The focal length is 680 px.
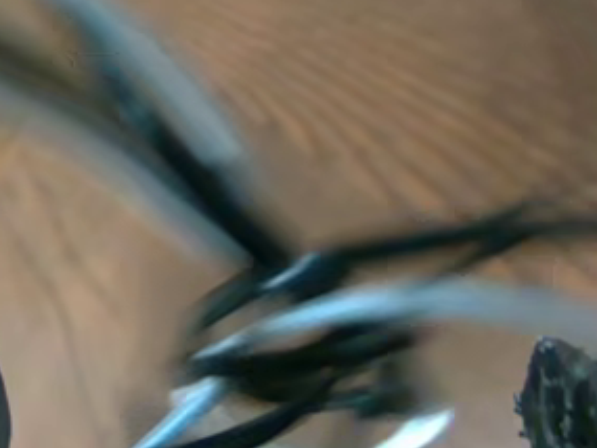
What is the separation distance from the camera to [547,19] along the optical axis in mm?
341

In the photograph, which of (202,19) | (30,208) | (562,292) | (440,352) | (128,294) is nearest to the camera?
(562,292)

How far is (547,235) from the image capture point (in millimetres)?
307

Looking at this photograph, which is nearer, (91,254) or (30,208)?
(91,254)

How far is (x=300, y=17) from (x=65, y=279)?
1.027 feet

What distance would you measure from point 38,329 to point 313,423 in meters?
0.34

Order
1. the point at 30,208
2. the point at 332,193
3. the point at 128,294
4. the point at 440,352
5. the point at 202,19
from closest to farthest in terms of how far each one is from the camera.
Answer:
the point at 440,352 → the point at 332,193 → the point at 128,294 → the point at 202,19 → the point at 30,208

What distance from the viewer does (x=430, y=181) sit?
360 mm

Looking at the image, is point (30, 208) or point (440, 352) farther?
point (30, 208)

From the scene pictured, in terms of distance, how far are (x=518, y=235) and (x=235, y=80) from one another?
0.27 m

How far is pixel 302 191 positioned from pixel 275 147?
1.89 inches

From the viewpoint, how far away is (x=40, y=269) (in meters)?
0.64

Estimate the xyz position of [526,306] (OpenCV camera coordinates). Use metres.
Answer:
(0.097, 0.035, 0.304)

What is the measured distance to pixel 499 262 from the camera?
31.9cm

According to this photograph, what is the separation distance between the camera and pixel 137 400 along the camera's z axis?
1.552 ft

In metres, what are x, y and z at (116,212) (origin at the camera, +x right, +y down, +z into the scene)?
(-0.158, -0.010, 0.576)

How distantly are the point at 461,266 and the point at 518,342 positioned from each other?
0.149 feet

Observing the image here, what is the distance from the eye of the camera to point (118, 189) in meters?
0.59

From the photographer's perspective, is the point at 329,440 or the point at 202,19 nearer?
the point at 329,440

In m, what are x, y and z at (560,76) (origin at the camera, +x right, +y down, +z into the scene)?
(0.123, -0.070, 0.326)

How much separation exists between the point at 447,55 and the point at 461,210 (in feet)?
0.31

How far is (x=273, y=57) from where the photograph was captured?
19.36 inches

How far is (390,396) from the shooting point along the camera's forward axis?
1.104 feet
